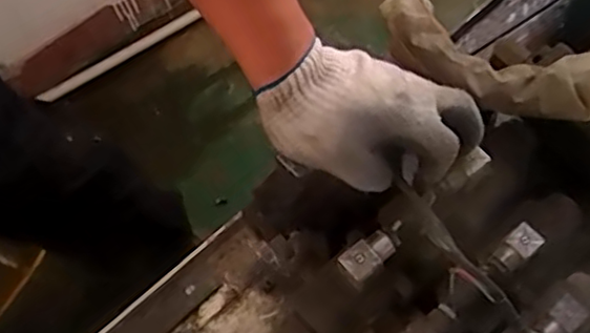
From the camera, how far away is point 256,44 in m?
0.440

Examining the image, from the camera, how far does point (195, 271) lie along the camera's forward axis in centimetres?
78.3

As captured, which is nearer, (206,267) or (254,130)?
(206,267)

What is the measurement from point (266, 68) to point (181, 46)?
33.21 inches

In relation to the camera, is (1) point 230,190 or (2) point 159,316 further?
(1) point 230,190

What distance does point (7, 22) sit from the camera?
41.41 inches

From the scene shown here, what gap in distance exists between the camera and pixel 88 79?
1291 mm

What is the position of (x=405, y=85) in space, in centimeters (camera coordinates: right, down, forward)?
(8.0, -5.8, 47.9)

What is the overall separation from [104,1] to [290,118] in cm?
82.9

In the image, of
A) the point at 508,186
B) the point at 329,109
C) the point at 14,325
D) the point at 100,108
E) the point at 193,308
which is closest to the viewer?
the point at 329,109

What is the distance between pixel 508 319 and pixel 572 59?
21.8 cm

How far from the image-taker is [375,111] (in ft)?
1.507

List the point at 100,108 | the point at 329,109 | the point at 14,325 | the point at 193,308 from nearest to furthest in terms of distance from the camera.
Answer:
the point at 329,109
the point at 193,308
the point at 14,325
the point at 100,108

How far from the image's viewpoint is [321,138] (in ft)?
1.494

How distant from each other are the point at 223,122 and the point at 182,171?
0.120m

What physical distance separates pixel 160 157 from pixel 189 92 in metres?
0.130

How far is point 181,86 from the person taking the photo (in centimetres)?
124.5

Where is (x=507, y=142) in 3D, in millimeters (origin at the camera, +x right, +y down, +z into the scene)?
(192, -22, 595)

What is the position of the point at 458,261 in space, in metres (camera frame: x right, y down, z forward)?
(0.126, 0.073, 0.509)

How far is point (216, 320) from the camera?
0.745m

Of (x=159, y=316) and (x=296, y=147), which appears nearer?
(x=296, y=147)

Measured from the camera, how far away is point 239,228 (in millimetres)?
773

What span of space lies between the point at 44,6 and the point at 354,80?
75.5 centimetres
